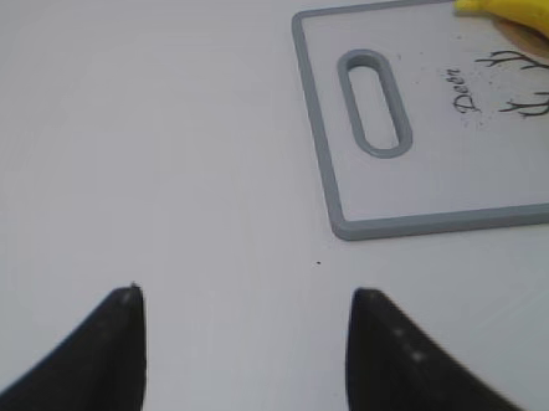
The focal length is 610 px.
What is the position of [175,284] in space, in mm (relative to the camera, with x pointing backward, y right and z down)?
(-380, -62, 50)

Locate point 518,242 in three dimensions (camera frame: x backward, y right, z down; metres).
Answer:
(-0.392, 0.150, 0.022)

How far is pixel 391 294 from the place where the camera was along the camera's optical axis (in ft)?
1.224

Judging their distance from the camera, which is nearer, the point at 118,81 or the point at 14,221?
the point at 14,221

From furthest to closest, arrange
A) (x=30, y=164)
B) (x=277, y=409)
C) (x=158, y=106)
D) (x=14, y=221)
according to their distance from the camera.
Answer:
(x=158, y=106), (x=30, y=164), (x=14, y=221), (x=277, y=409)

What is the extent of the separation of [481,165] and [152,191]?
8.83 inches

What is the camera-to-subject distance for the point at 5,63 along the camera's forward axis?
0.509 meters

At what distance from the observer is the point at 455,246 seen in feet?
1.284

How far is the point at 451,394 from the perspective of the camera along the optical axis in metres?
0.084

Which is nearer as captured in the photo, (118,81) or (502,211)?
(502,211)

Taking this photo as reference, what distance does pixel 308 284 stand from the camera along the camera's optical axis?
1.240 feet

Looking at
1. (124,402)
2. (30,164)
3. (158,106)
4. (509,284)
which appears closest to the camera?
(124,402)

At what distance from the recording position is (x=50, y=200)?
42.2cm

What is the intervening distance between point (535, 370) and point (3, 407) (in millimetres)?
326

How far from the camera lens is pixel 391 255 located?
1.276 feet

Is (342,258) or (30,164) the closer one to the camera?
(342,258)

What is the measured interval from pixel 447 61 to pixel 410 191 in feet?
0.430

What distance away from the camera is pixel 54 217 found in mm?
413

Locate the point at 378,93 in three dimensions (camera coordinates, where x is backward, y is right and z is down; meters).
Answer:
(-0.466, 0.079, -0.085)

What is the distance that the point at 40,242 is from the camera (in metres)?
0.402

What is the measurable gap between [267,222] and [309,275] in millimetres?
47

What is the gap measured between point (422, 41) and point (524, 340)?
0.814ft

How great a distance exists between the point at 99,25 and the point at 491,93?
1.095 feet
